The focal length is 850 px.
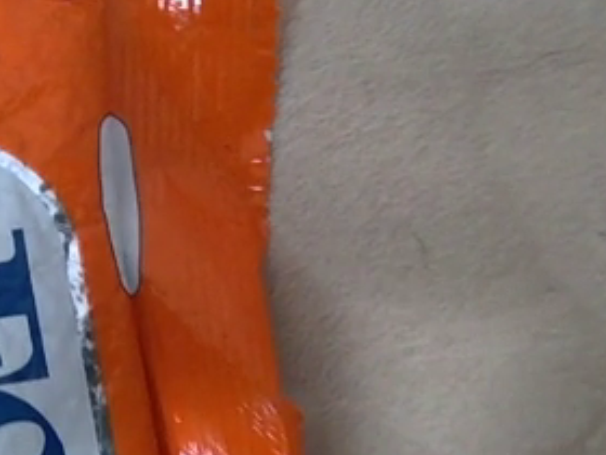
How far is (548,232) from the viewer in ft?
0.35

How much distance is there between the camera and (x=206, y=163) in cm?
11.0

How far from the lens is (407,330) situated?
0.363 ft

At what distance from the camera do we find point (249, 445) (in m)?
0.11

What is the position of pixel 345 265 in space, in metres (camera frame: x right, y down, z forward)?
(0.005, 0.005, 0.111)

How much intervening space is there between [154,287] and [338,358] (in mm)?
26

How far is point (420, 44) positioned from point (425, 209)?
0.02m

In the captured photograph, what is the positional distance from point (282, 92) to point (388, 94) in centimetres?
1.3

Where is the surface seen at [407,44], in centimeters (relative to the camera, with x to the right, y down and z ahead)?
(1.2, -2.2, 10.6)

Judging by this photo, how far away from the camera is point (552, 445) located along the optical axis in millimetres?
109

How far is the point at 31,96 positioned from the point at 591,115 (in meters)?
0.07

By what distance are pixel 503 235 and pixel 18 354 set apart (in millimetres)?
60

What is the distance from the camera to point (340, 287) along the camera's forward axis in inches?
4.40

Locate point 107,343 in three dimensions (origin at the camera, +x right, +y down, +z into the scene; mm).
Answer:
(-24, 14, 100)

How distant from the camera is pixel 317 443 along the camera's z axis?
0.378 feet

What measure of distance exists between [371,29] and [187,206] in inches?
1.24

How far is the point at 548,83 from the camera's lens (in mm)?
104

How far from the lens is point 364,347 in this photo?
0.368 feet
